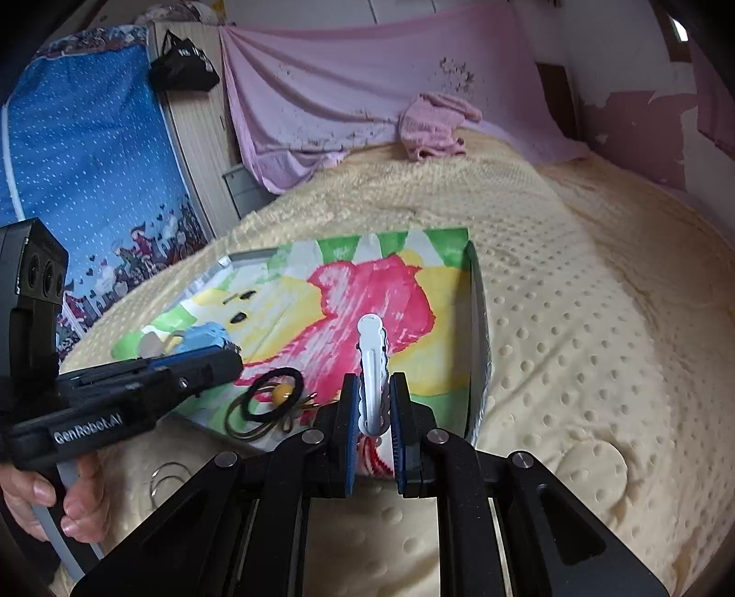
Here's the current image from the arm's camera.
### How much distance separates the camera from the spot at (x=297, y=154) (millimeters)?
approximately 1110 millimeters

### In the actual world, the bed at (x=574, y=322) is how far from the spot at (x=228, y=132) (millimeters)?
approximately 1699 millimeters

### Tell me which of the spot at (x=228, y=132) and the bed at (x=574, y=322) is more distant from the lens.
the spot at (x=228, y=132)

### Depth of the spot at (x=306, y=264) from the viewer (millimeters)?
approximately 343 millimeters

